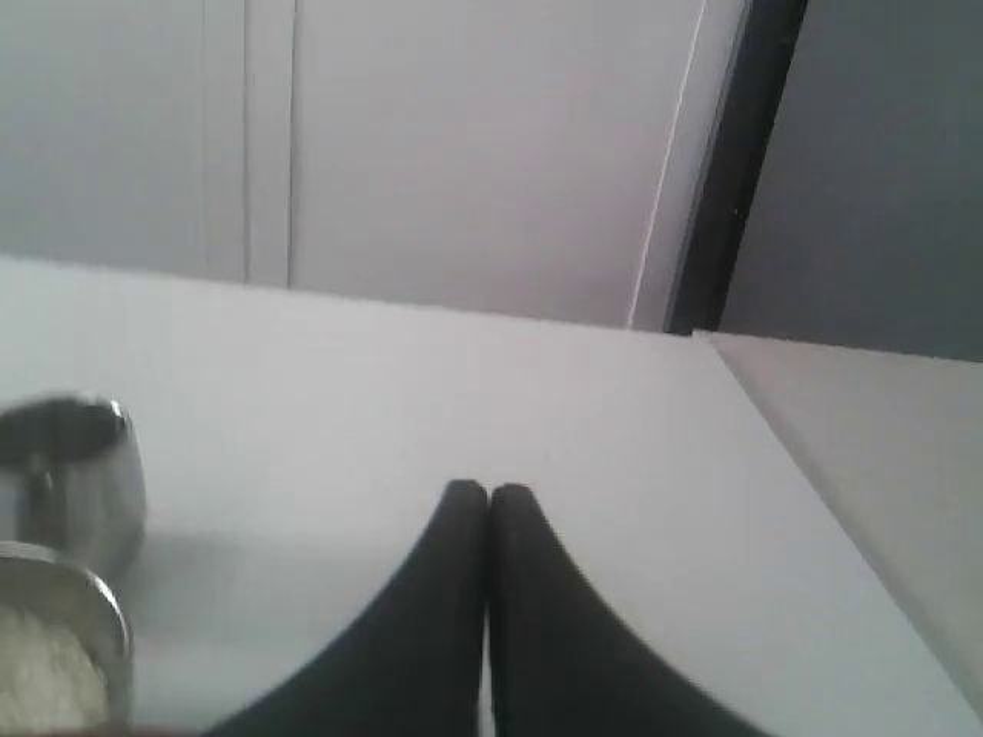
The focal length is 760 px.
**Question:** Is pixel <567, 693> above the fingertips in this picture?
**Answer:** no

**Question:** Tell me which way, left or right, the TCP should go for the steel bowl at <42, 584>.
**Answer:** left

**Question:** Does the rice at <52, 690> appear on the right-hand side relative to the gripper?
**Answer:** no

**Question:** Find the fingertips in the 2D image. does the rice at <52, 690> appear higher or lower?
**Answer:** lower

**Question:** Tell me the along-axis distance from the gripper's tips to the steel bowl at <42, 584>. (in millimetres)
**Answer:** 162 mm

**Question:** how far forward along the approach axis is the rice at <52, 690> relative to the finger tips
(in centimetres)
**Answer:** 12.9 cm

